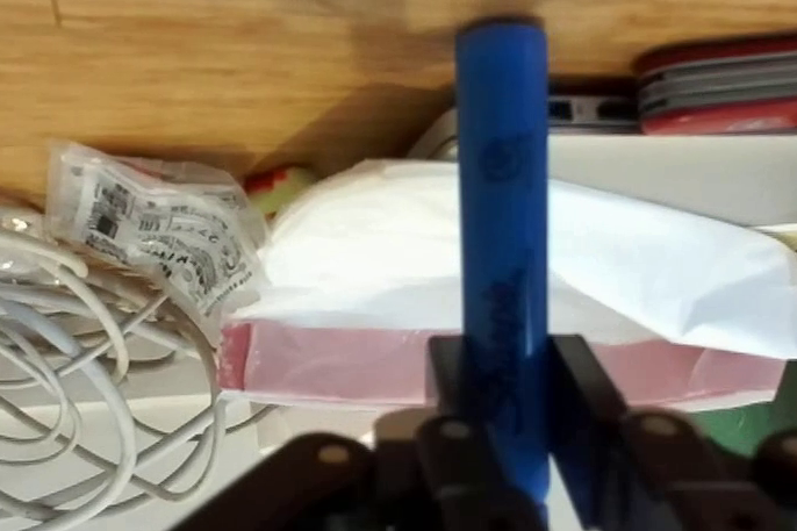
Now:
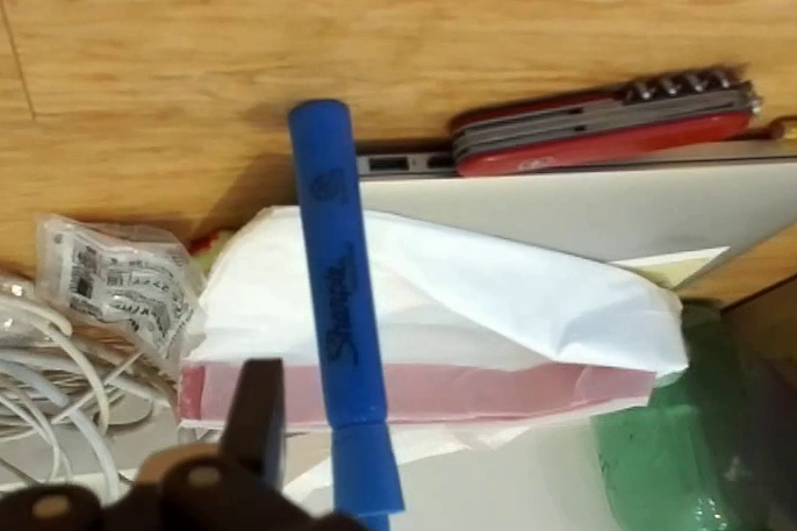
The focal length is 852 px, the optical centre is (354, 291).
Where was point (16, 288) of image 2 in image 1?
[20, 223]
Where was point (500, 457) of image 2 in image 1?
hidden
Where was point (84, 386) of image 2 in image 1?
[97, 330]
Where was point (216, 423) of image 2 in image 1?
[261, 395]
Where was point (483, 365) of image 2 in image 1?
[580, 337]
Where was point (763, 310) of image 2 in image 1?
out of view
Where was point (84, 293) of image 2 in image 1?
[105, 231]
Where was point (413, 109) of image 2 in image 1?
[599, 38]
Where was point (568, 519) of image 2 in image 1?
hidden
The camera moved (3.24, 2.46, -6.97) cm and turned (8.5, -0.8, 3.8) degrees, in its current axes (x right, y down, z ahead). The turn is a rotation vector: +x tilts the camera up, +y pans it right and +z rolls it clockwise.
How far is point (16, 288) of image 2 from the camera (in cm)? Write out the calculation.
In image 1: (20, 223)
Lens distortion: small
Without the rotation = (20, 223) rotated by (-8.5, 0.8, -3.8) degrees = (34, 371)
Shift in y = 371 − 288 = 83 px
Pixels from centre = 371 − 291 = 80 px
Depth = (focal length × move down − pixels from centre × move ahead) / shift = (852 × 2.46 − 80 × (-6.97)) / 83 = (2095.92 − (-557.6)) / 83 = 2653.52 / 83 = 32.0 cm
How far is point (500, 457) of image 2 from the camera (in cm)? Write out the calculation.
In image 1: hidden, so can't triangulate
Depth by eye ≈ 59.1 cm
